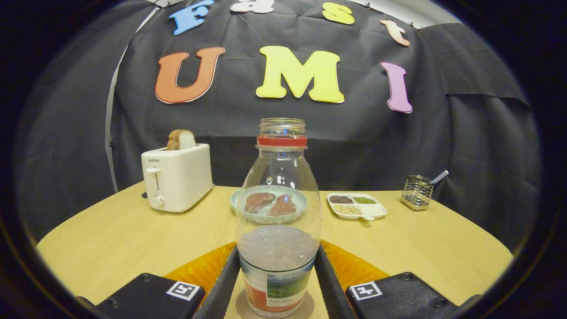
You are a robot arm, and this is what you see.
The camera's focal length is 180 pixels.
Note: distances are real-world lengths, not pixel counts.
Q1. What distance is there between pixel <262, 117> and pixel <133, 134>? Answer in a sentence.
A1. The actual distance between pixel <262, 117> and pixel <133, 134> is close to 21.6 inches.

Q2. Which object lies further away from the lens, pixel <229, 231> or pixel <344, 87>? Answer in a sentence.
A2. Given pixel <229, 231> and pixel <344, 87>, the farther one from the lens is pixel <344, 87>.

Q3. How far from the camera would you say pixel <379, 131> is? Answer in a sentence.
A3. The range from the camera to pixel <379, 131> is 27.0 inches.

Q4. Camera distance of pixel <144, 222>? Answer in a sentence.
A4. Pixel <144, 222> is at a depth of 11.1 inches.

